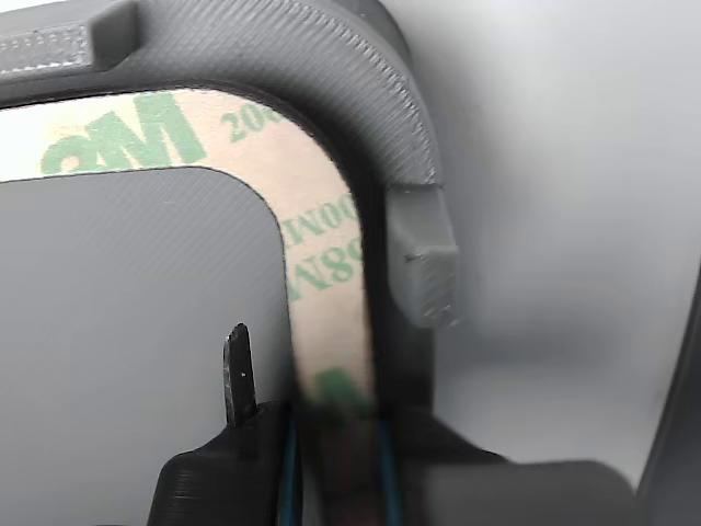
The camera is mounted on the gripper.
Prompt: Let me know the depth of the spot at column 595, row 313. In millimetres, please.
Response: 183 mm.

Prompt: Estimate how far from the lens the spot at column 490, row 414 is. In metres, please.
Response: 0.201 m.

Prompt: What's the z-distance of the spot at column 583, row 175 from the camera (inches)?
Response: 6.4 in.

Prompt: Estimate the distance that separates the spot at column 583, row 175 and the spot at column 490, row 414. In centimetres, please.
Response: 7.3 cm.

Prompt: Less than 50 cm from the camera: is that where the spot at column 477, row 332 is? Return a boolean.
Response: True

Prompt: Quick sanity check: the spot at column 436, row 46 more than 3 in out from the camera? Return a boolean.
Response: True

